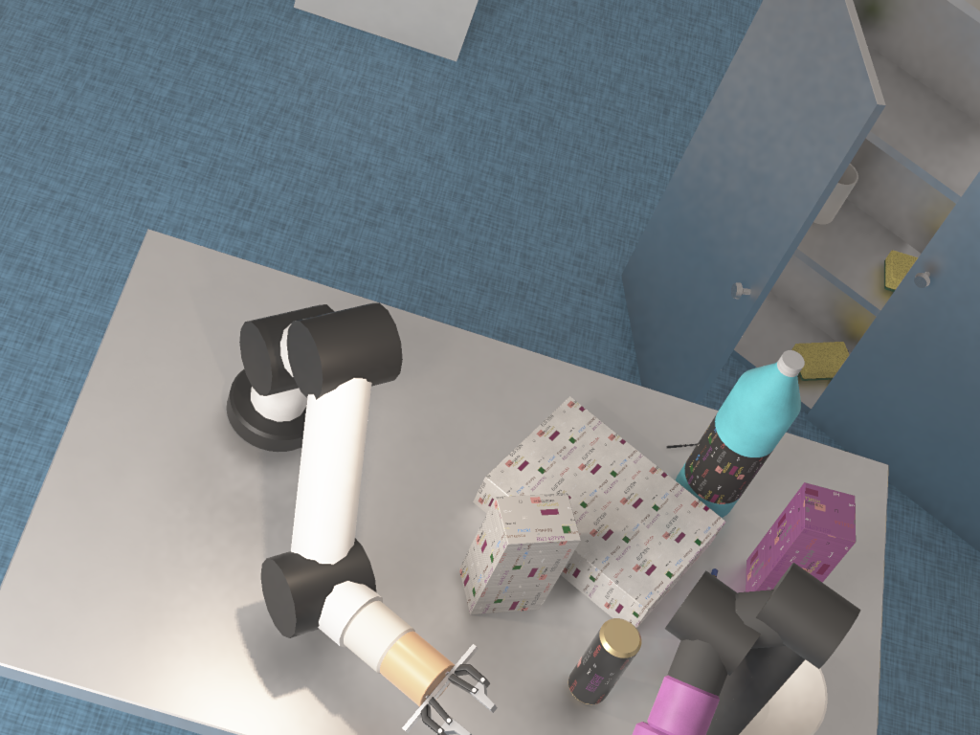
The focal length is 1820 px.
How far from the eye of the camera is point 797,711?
231.6cm

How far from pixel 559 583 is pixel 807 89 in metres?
0.959

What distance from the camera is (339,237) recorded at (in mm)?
3473

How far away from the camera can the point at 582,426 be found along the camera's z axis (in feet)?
8.019

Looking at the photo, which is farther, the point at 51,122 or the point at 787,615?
the point at 51,122

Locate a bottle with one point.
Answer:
(744, 434)

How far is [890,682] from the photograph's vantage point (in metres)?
3.206

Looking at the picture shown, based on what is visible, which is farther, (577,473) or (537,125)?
(537,125)

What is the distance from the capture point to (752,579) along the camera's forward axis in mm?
2416

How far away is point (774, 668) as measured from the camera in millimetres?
1921

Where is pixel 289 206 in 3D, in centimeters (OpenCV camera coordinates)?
(-38.4, -30.9, 348.6)

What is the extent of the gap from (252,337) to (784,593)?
2.524ft

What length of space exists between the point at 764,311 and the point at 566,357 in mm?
454

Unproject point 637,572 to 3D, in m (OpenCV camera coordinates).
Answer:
(0.189, 0.262, 2.327)

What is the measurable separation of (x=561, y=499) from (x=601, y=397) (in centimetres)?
37.0

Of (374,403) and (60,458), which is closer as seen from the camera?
(60,458)

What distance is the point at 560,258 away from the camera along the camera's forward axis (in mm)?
3596

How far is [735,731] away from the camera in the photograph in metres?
2.055
